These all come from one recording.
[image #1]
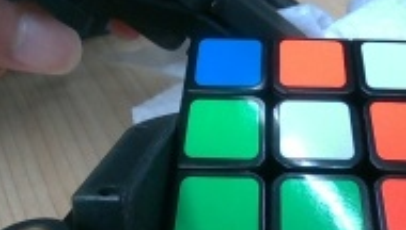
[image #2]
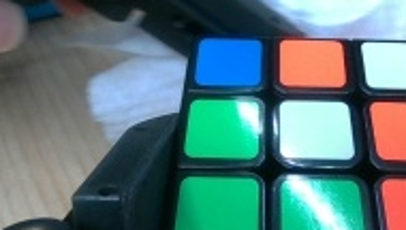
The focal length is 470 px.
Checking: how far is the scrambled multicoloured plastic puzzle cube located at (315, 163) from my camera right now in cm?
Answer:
7.7 cm
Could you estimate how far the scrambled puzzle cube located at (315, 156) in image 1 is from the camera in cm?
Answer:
7.8 cm
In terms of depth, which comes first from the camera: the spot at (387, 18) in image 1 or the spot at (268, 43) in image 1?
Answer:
The spot at (268, 43) in image 1
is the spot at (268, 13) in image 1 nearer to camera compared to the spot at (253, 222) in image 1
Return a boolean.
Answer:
False
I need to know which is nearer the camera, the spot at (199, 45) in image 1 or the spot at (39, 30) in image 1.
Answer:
The spot at (199, 45) in image 1
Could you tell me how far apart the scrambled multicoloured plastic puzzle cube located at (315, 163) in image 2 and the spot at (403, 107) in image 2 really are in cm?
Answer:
2.1 cm
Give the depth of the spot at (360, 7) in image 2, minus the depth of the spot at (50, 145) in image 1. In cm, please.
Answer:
-8.1 cm
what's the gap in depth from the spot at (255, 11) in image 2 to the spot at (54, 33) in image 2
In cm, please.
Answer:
11.3 cm
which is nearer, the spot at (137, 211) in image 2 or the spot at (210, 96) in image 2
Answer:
The spot at (137, 211) in image 2
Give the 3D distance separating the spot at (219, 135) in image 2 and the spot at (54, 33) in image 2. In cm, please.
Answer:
16.8 cm
